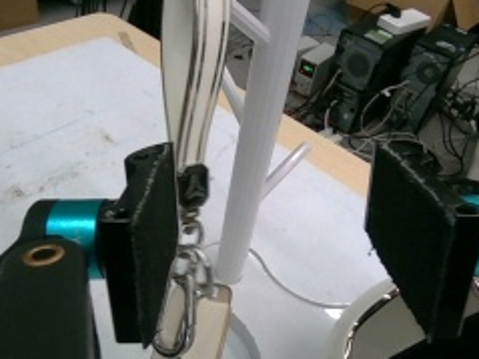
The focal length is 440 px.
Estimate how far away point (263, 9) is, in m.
0.184
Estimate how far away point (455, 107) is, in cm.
180.4
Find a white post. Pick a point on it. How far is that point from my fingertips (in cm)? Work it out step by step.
Where the fingertips would meet: at (272, 225), depth ~ 11.2 cm
White post: at (263, 101), depth ~ 20.9 cm
Forward = object depth - fingertip depth = 20.9 - 11.2 = 9.7 cm
Right of the fingertips ~ 0.3 cm
Down from the fingertips ~ -5.4 cm
Distance = sqrt(forward**2 + right**2 + down**2) = sqrt(9.7**2 + 0.3**2 + (-5.4)**2) = 11.1 cm
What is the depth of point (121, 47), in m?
0.550
